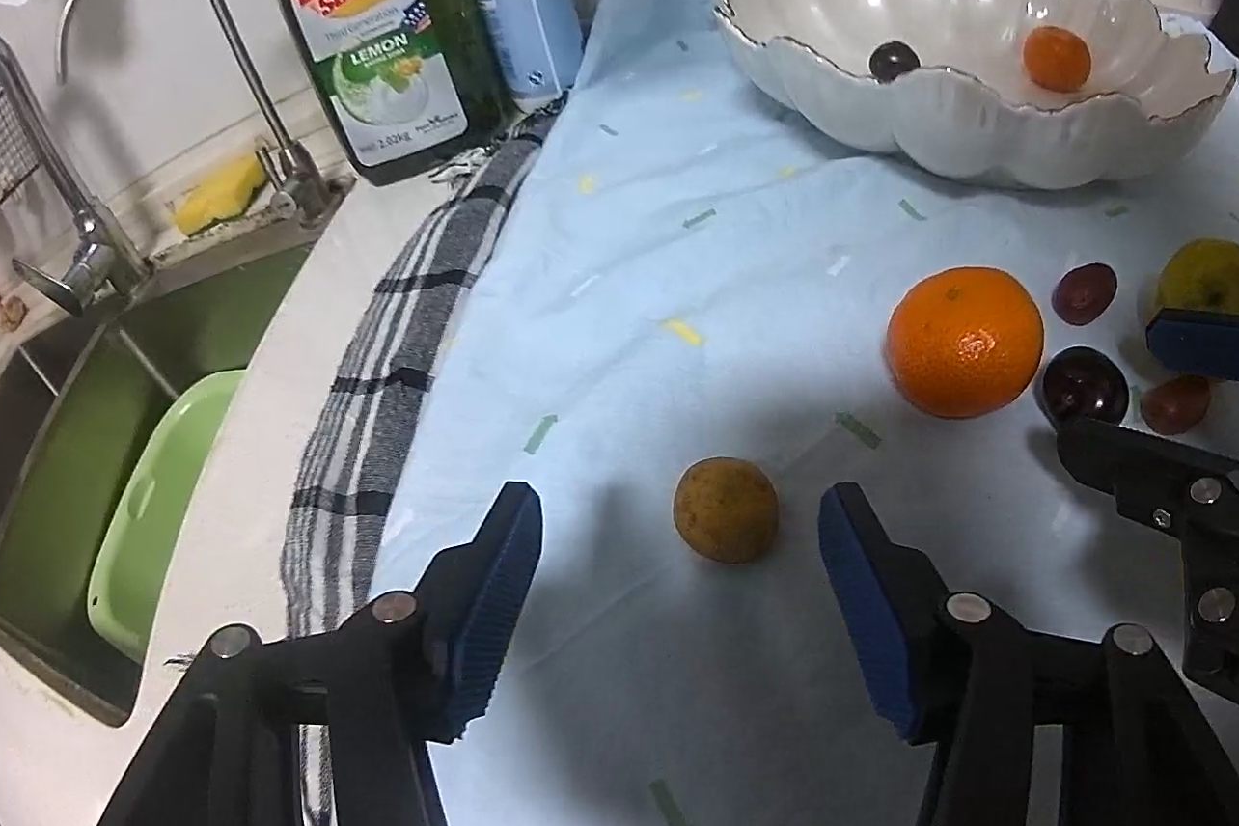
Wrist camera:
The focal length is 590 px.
- Would a leftward swipe starting at the small brown fruit at column 723, row 524, as seen by the camera, head toward the green dish soap bottle at column 367, row 3?
a) no
b) yes
- b
- Does reaching the green dish soap bottle at column 367, row 3 with the camera take a longer move than reaching the small brown fruit at column 723, row 524?
a) no
b) yes
- b
- Nudging the green dish soap bottle at column 367, row 3 so it sits further from the image's vertical centre line means moving it which way, right or left?
a) right
b) left
- b
- Suppose two copies of the checked cloth at column 396, row 313 slid sideways at the same speed in opposite directions. Which way, right or left, is the one that exits the photo first going?
a) right
b) left
- b
- If I push the checked cloth at column 396, row 313 from its left side, will it move away from the centre or toward the centre of the photo?
a) away from the centre
b) toward the centre
- b
